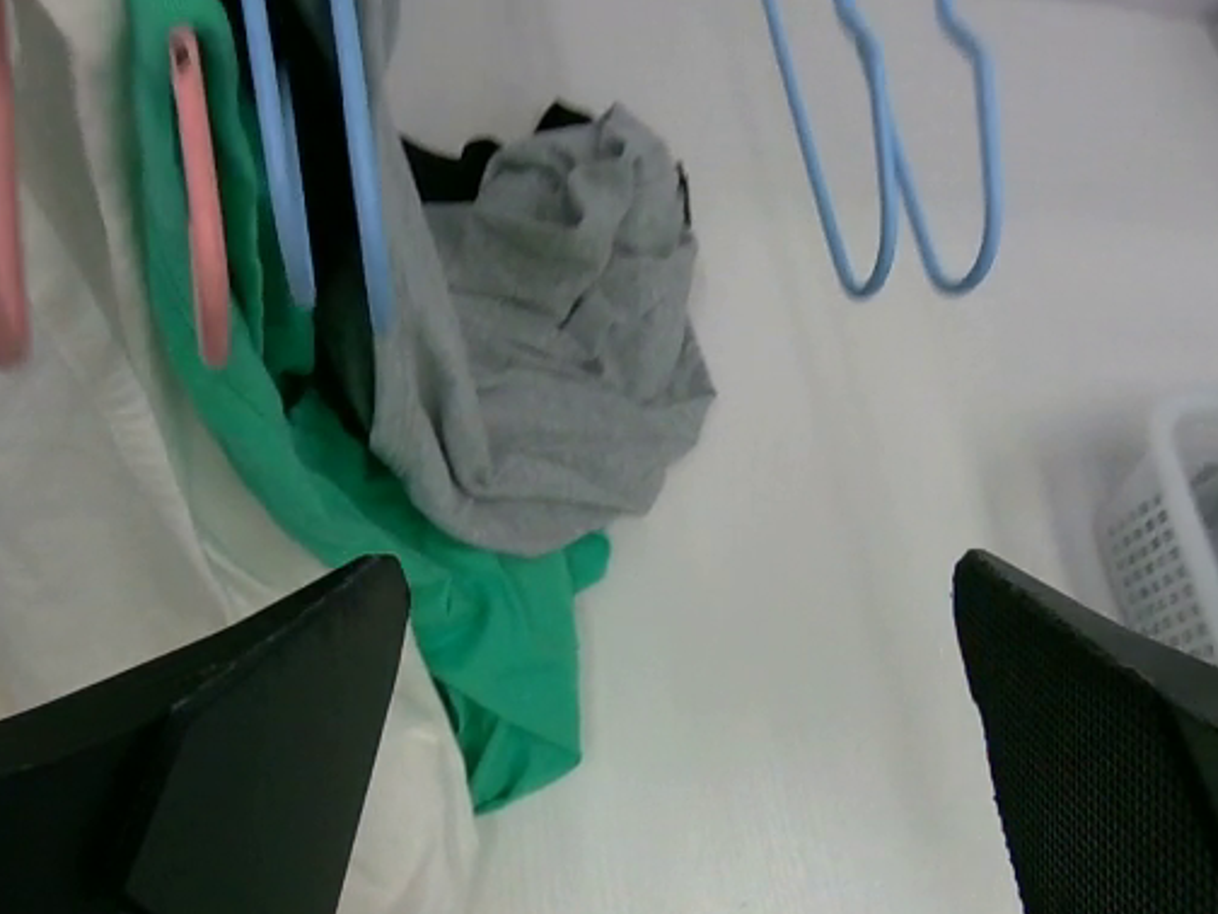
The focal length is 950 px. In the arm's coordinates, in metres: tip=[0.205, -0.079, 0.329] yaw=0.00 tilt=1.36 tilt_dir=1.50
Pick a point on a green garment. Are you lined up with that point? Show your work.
Green garment: at (494, 622)
Where the gripper would land if lowered vertically: (480, 806)
Offset right in the image ≈ -0.005 m
Offset up in the image ≈ 0.068 m
Image right, in the arm's axes = (cos(yaw), sin(yaw)) = (cos(0.00), sin(0.00)) = (1.000, 0.000)
Image up, in the arm's axes = (-sin(yaw), cos(yaw)) = (0.000, 1.000)
Move = offset right × image right + offset up × image up = -0.005 × (1.000, 0.000) + 0.068 × (0.000, 1.000) = (-0.005, 0.068) m
Target = tip + move = (0.205, -0.079) + (-0.005, 0.068) = (0.200, -0.011) m
Length of the move = √((-0.005)² + 0.068²) = 0.068 m
Lined up (within 0.02 m)? 0.068 ≥ 0.02, so no
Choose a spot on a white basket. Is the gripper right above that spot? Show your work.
White basket: at (1161, 562)
Where the gripper would land if lowered vertically: (480, 806)
Offset right in the image ≈ 0.347 m
Offset up in the image ≈ 0.130 m
Image right, in the arm's axes = (cos(yaw), sin(yaw)) = (cos(0.00), sin(0.00)) = (1.000, 0.000)
Image up, in the arm's axes = (-sin(yaw), cos(yaw)) = (0.000, 1.000)
Move = offset right × image right + offset up × image up = 0.347 × (1.000, 0.000) + 0.130 × (0.000, 1.000) = (0.347, 0.130) m
Target = tip + move = (0.205, -0.079) + (0.347, 0.130) = (0.552, 0.051) m
Length of the move = √(0.347² + 0.130²) = 0.371 m
Lined up (within 0.02 m)? 0.371 ≥ 0.02, so no
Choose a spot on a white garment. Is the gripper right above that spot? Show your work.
White garment: at (112, 542)
Where the gripper would land if lowered vertically: (480, 806)
Offset right in the image ≈ -0.117 m
Offset up in the image ≈ 0.040 m
Image right, in the arm's axes = (cos(yaw), sin(yaw)) = (cos(0.00), sin(0.00)) = (1.000, 0.000)
Image up, in the arm's axes = (-sin(yaw), cos(yaw)) = (0.000, 1.000)
Move = offset right × image right + offset up × image up = -0.117 × (1.000, 0.000) + 0.040 × (0.000, 1.000) = (-0.117, 0.040) m
Target = tip + move = (0.205, -0.079) + (-0.117, 0.040) = (0.088, -0.039) m
Length of the move = √((-0.117)² + 0.040²) = 0.124 m
Lined up (within 0.02 m)? 0.124 ≥ 0.02, so no
